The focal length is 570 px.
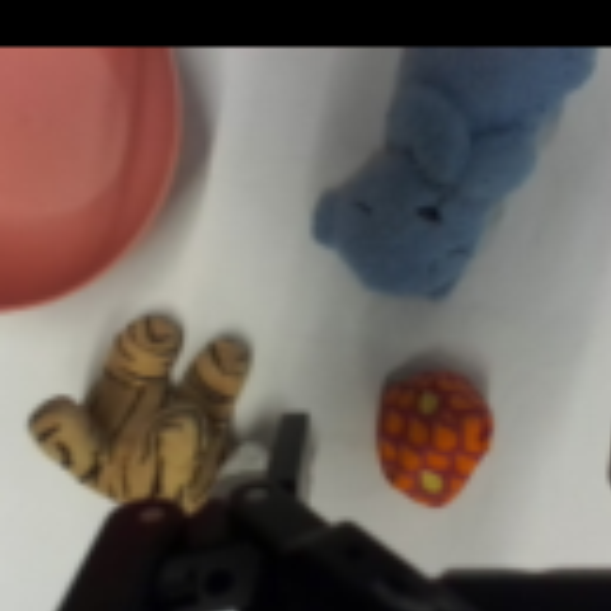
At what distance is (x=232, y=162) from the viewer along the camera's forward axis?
307 millimetres

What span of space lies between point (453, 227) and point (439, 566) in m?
0.21

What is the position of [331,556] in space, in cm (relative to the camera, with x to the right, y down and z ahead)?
(0.4, 3.8, 8.2)

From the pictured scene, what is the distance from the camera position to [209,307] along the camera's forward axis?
319 millimetres

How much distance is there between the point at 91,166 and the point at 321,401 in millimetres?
173

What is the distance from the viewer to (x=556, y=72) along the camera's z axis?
0.801 ft

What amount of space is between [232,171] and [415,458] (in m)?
0.17

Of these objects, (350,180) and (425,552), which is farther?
(425,552)

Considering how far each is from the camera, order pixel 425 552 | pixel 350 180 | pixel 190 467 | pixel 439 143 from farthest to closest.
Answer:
pixel 425 552 > pixel 350 180 > pixel 190 467 > pixel 439 143

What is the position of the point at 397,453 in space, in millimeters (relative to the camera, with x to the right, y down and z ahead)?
(46, 75, 279)

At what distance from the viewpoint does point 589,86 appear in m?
0.29

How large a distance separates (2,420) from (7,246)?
0.10 meters

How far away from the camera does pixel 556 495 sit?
32.4 centimetres

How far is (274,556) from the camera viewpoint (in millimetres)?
92

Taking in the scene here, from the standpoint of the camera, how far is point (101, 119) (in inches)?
12.07

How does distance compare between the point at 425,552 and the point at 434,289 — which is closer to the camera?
the point at 434,289

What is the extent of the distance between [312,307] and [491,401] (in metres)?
0.12

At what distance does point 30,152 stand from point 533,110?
9.71 inches

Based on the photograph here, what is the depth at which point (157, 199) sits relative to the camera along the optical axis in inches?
9.79

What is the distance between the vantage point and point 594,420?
31.5 cm

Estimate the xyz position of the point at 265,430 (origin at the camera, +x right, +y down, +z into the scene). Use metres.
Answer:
(-0.023, 0.072, 0.328)

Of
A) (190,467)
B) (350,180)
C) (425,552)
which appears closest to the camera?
(190,467)

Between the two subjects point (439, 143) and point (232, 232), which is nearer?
point (439, 143)
